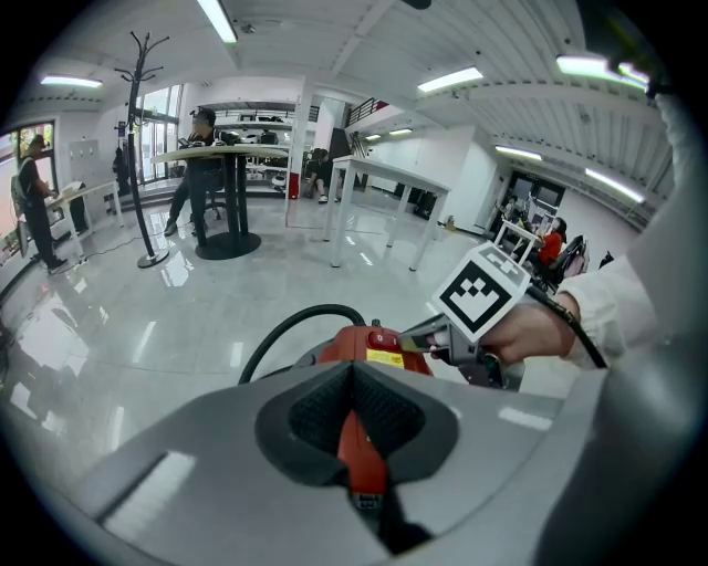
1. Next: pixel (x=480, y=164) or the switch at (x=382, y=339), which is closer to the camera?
The switch at (x=382, y=339)
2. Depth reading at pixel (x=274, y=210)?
2109 mm
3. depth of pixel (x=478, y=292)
134 mm
